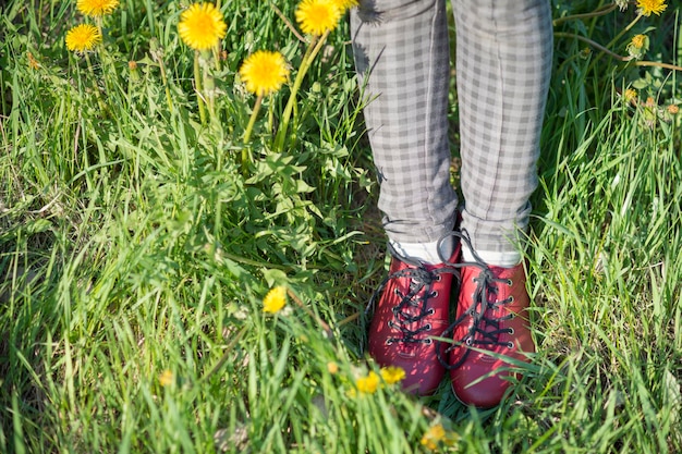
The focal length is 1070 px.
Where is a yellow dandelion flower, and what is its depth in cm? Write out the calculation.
Pixel: (264, 72)
Edge pixels: (242, 78), (285, 63)
Size in the image = sqrt((285 - 242)**2 + (78 - 63)**2) = 46 px
Real size ~ 4.6 cm
Depth = focal length * real size / size in the image = 1070 * 4.6 / 46 = 107.0 cm
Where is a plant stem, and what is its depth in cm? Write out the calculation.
Pixel: (296, 86)
Edge pixels: (275, 150), (327, 31)
Size in the image = sqrt((327 - 275)**2 + (150 - 31)**2) = 130 px
Real size ~ 14.0 cm
Depth = focal length * real size / size in the image = 1070 * 14.0 / 130 = 115.2 cm
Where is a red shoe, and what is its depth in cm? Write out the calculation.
Pixel: (412, 321)
Edge pixels: (409, 391), (416, 262)
Size in the image = sqrt((416 - 409)**2 + (391 - 262)**2) = 129 px
Real size ~ 14.9 cm
Depth = focal length * real size / size in the image = 1070 * 14.9 / 129 = 123.6 cm
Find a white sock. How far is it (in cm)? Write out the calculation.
Pixel: (425, 250)
Edge pixels: (393, 248), (453, 250)
Size in the image = sqrt((453 - 393)**2 + (250 - 248)**2) = 60 px
Real size ~ 7.0 cm
Depth = focal length * real size / size in the image = 1070 * 7.0 / 60 = 124.8 cm
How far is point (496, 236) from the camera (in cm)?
122.3
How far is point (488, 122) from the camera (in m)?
1.145
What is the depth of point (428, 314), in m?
1.239
